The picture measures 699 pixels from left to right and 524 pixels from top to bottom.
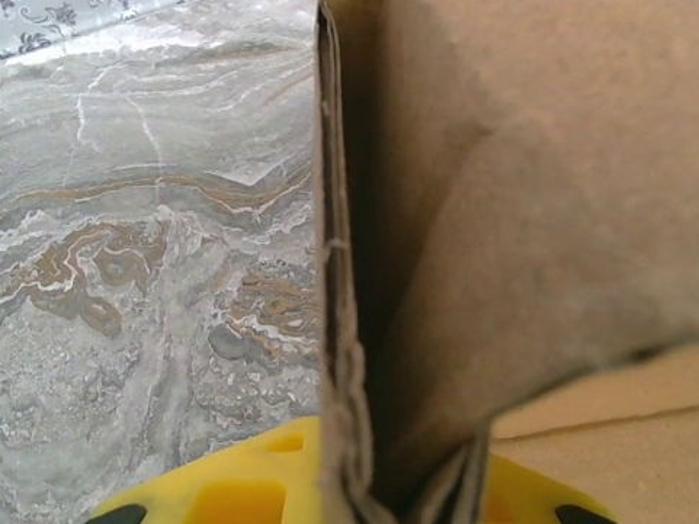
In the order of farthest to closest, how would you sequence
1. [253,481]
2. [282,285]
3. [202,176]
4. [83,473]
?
1. [202,176]
2. [282,285]
3. [83,473]
4. [253,481]

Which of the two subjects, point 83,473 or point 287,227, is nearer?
point 83,473

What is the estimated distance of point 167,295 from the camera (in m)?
0.212

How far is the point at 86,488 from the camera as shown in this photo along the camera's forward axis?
0.179 meters

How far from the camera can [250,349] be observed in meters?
0.204

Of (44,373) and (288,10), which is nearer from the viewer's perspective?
(44,373)

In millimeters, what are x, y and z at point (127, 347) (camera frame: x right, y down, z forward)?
(-79, 30, 201)

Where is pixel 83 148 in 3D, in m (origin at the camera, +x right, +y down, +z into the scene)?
(-0.116, -0.049, 0.244)

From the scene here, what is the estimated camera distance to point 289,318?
21.0 cm

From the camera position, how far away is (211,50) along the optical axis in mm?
278

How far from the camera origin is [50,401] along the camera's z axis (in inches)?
7.52

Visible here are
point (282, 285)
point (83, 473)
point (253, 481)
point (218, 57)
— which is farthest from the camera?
point (218, 57)

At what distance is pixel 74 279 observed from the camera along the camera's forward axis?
0.699 ft

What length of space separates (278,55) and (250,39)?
0.018 metres

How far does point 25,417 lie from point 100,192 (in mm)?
92

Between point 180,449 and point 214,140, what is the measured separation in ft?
0.431

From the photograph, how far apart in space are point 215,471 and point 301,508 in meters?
0.014

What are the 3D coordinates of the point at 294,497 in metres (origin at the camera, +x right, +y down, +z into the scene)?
(-0.006, 0.027, 0.067)

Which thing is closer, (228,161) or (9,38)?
(228,161)

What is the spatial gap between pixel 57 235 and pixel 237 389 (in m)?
0.097

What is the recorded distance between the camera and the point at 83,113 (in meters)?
0.254

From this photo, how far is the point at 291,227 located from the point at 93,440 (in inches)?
4.07

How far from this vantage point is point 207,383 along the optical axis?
0.646 ft
